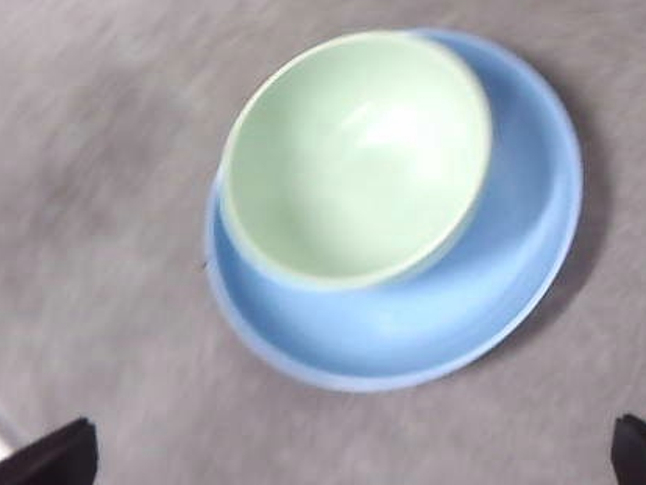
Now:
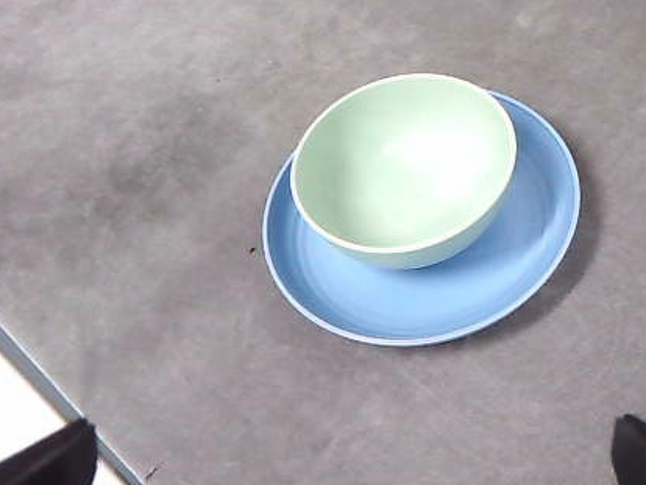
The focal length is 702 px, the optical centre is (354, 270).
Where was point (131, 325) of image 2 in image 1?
[88, 366]
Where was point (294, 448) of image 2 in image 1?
out of view
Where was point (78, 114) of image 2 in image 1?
[0, 108]
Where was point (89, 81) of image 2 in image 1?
[6, 65]
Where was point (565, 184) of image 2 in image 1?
[562, 151]
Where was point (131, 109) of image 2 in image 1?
[55, 96]
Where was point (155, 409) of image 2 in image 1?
[124, 466]
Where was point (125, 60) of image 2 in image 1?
[41, 32]
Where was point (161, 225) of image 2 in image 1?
[104, 240]
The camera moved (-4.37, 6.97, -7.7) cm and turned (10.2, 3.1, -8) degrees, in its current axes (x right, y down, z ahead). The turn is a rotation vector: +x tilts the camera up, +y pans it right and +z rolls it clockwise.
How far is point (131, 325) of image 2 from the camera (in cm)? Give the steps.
Match in image 1: (88, 366)
Lens distortion: small
With the camera's turn undone = (88, 366) rotated by (-10.2, -3.1, 8) degrees = (12, 457)
Disparity in y = 457 - 325 = 132 px
Pixels from centre = 457 - 270 = 187 px
Depth = (focal length × move down - pixels from centre × move ahead) / disparity = (702 × 6.97 - 187 × (-7.7)) / 132 = (4892.94 - (-1439.9)) / 132 = 6332.84 / 132 = 48.0 cm
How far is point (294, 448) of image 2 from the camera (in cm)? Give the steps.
Match in image 1: out of view, so can't triangulate
Depth by eye ≈ 40.3 cm
